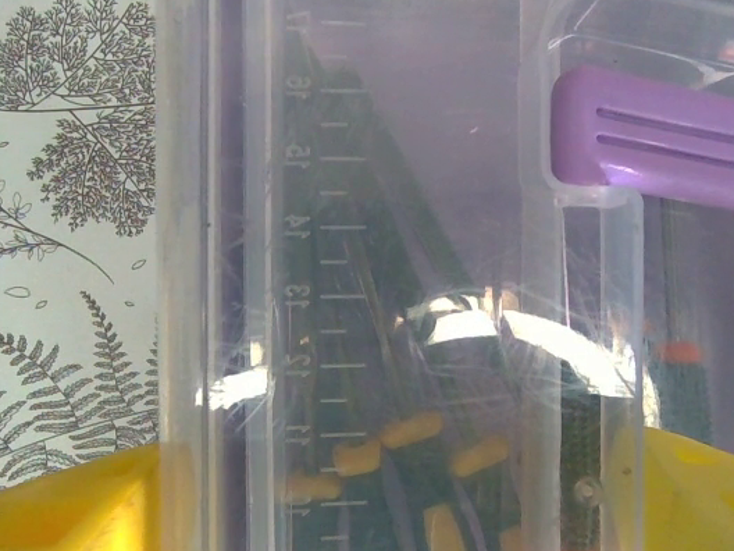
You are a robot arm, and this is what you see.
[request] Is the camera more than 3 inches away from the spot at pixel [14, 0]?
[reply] Yes.
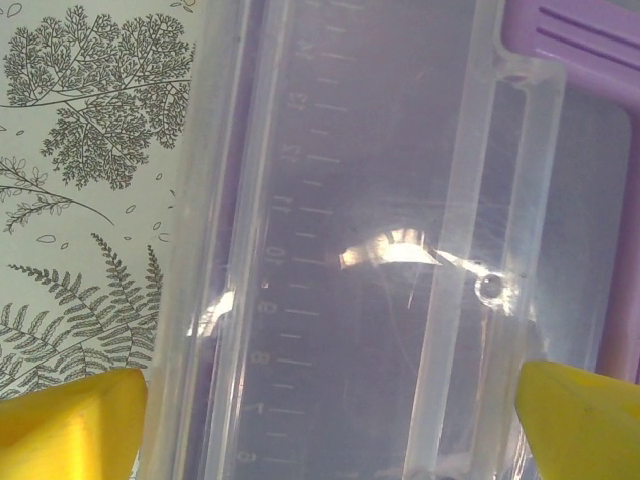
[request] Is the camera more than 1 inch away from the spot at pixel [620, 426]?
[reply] Yes.
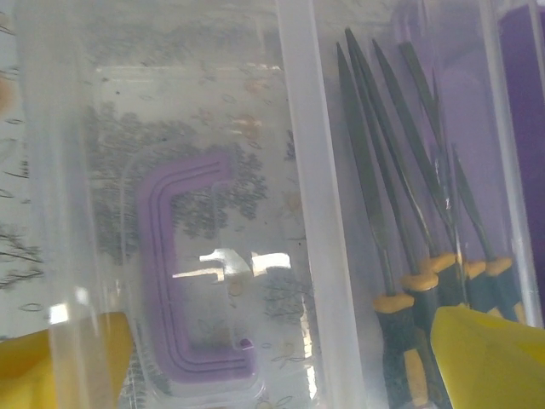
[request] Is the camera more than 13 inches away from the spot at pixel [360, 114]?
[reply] No.
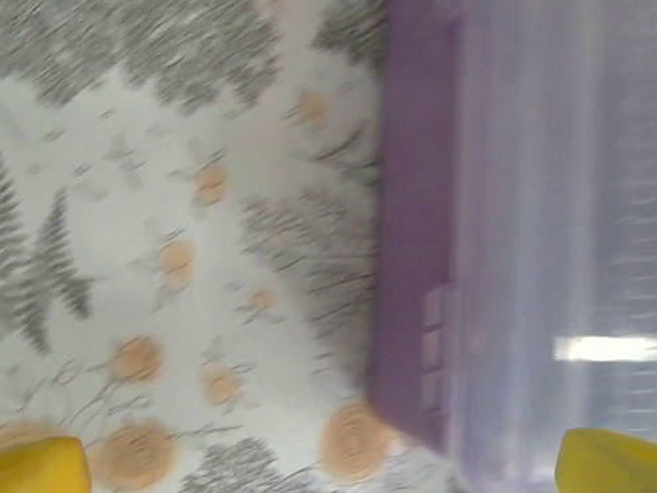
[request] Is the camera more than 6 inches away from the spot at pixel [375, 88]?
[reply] Yes.
